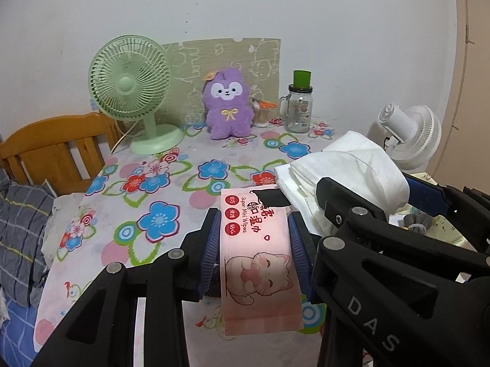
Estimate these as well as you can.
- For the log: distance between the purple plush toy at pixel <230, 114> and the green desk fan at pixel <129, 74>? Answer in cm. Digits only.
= 29.6
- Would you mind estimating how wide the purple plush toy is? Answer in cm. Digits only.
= 12.8
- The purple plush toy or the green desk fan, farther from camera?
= purple plush toy
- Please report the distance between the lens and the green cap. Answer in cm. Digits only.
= 56.2
